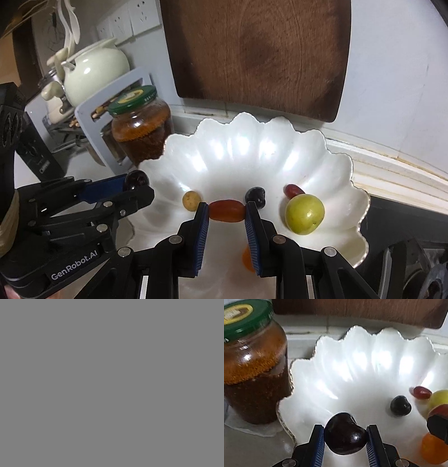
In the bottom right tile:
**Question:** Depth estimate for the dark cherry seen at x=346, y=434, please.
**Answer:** Close to 4 inches.

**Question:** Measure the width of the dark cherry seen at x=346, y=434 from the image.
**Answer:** Something like 1 inch.

